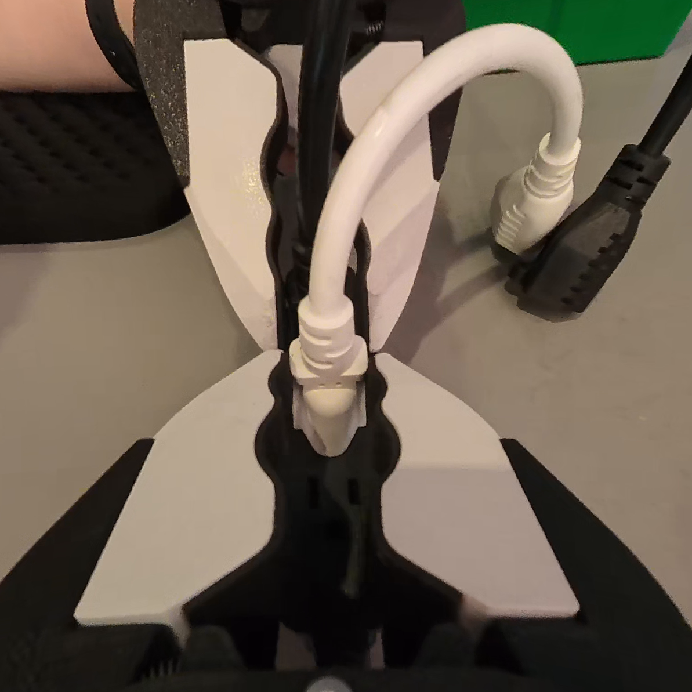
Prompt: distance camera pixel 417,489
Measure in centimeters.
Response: About 8.1 cm.

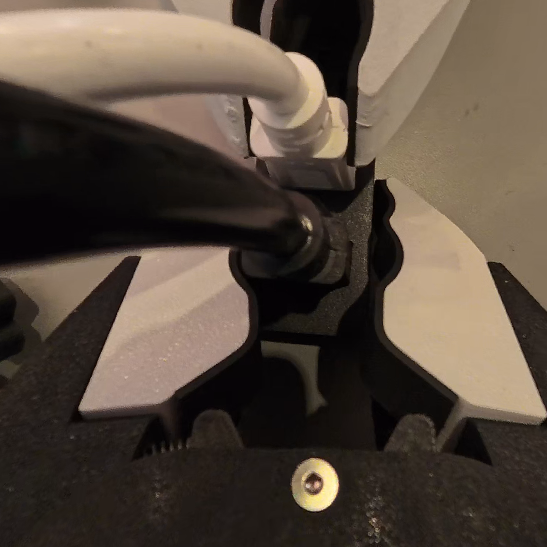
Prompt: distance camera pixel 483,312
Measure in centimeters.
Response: About 7.7 cm.

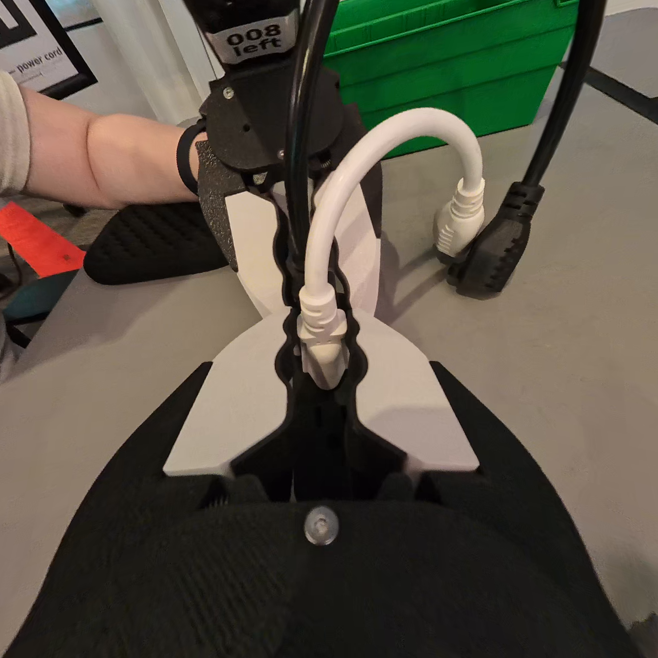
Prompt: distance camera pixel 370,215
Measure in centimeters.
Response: About 15.3 cm.

